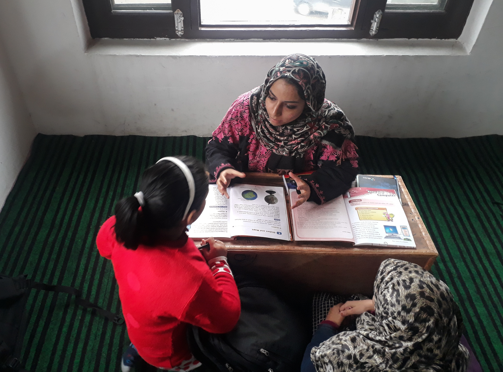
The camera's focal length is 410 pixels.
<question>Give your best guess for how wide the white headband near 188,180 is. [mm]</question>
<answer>144 mm</answer>
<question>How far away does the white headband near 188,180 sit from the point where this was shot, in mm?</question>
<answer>945 mm</answer>
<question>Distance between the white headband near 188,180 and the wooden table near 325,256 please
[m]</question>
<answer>0.58 m</answer>
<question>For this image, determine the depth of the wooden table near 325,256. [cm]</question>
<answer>131 cm</answer>
